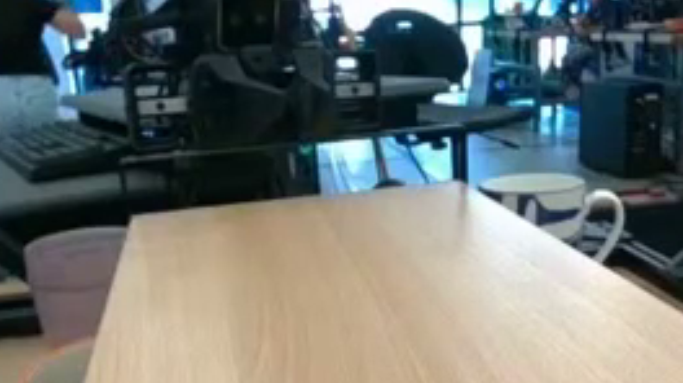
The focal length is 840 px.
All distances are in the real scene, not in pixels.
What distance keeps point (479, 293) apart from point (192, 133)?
29.4 cm

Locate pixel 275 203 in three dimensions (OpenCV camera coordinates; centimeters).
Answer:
(-3.8, 0.8, 48.3)

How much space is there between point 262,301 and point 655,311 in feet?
0.472

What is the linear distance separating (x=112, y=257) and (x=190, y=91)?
137 mm

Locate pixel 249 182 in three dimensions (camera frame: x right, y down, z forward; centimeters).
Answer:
(-6.3, -0.5, 57.6)

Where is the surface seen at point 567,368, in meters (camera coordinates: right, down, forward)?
(0.067, 0.053, 0.246)

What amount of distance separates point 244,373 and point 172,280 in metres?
0.112

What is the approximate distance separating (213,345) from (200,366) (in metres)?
0.018

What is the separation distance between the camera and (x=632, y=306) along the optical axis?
29.4 cm

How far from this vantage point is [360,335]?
0.933ft

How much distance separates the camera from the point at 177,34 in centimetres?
59.2

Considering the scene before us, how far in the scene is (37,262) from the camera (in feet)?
1.981

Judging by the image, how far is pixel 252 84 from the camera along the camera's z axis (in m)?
0.539

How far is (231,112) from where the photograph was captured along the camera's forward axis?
55.9 cm

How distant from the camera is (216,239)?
423 mm

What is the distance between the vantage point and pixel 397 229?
423 mm

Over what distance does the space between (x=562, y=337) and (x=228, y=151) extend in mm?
329

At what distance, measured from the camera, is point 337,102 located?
609 mm
